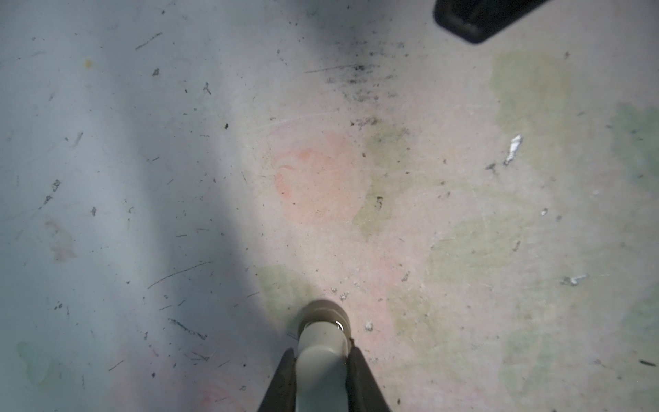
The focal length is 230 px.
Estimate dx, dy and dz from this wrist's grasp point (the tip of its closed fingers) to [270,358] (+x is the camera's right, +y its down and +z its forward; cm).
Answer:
(-2.9, 2.2, 4.2)

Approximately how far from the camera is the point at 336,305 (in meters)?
0.12

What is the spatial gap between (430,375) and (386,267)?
57 millimetres

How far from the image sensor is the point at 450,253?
10.9cm

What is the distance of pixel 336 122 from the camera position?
11.1 centimetres

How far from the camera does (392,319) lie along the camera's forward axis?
0.12 meters

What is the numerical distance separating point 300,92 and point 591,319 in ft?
0.53

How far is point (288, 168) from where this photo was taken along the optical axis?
0.12 meters

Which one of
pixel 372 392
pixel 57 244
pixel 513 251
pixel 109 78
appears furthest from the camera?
pixel 57 244

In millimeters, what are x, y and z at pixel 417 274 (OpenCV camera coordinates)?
(47, 23, 113)

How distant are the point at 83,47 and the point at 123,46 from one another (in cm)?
2.7

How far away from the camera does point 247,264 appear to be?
131 millimetres

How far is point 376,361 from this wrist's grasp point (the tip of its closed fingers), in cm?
4.6

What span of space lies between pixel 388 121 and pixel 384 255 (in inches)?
2.33

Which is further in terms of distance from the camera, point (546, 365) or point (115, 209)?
point (115, 209)

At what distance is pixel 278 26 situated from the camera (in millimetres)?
109

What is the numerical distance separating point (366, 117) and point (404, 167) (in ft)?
0.09

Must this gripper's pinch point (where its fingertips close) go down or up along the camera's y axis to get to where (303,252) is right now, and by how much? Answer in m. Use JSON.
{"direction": "up", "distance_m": 0.037}

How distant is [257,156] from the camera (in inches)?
4.75

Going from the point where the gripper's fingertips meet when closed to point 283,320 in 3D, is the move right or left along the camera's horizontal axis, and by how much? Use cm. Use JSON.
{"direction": "left", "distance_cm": 2.0}

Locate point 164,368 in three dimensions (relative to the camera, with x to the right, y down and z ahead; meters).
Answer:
(-0.104, 0.089, 0.155)

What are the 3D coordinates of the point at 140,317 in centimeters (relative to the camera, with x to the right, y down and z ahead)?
(-11.8, 5.6, 15.2)

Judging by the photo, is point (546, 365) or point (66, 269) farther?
point (66, 269)

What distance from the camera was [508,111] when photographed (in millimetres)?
96

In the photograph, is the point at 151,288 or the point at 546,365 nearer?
the point at 546,365

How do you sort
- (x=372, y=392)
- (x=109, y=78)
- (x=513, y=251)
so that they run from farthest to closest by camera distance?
(x=109, y=78) → (x=513, y=251) → (x=372, y=392)

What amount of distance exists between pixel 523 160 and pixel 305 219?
9.9 cm
